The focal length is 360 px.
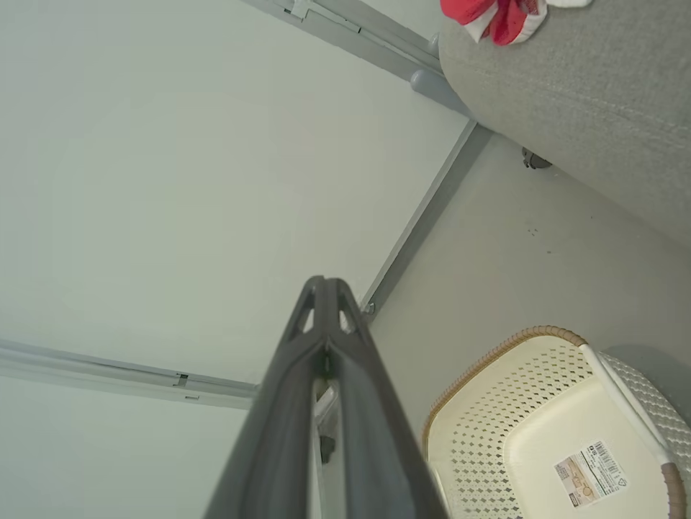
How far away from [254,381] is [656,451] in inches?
38.67

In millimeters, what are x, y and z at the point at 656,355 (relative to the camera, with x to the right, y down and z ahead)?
(364, 113, 433)

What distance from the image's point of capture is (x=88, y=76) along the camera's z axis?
1.913 ft

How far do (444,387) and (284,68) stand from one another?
2.276ft

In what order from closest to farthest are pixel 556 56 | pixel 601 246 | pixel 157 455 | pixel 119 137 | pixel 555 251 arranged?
pixel 556 56
pixel 601 246
pixel 555 251
pixel 119 137
pixel 157 455

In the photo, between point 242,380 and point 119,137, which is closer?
point 119,137

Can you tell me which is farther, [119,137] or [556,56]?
[119,137]

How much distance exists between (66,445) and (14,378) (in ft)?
0.77

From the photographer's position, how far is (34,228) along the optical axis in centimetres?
70.3

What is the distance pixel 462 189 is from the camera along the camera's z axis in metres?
0.84

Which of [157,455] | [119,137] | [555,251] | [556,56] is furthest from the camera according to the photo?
[157,455]

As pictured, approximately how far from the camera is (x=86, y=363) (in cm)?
90.5

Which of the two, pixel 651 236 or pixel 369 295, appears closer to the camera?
pixel 651 236

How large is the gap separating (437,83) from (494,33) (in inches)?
17.59

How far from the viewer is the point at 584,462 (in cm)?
46.7

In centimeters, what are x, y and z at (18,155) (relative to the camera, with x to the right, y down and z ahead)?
(-64.5, -20.6, 62.1)

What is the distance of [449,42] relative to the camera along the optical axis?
397mm

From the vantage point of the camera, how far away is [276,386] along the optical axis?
0.229 feet

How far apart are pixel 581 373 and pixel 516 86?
0.37 metres

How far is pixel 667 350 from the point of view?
16.76 inches

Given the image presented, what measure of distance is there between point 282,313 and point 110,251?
0.45 meters

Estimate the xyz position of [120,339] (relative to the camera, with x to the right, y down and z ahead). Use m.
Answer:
(-0.618, 0.220, 0.910)

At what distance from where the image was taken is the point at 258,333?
38.89 inches
